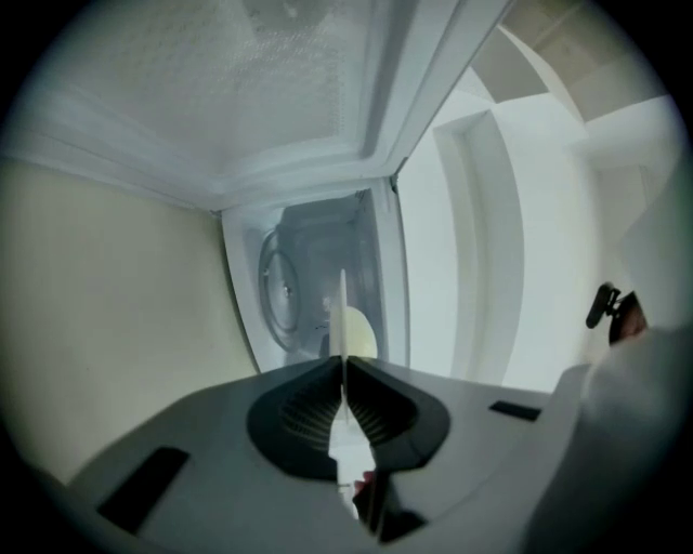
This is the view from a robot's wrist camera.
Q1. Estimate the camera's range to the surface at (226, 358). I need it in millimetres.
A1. 195 mm

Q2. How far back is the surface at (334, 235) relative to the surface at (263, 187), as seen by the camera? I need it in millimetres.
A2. 273 mm

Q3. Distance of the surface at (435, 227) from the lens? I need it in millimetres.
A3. 497 mm

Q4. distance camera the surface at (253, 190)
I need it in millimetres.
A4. 169 mm

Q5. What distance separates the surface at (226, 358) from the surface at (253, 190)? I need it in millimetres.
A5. 237 mm

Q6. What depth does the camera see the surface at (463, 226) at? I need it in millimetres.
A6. 500 mm

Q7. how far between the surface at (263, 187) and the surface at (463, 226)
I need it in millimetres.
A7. 619 mm

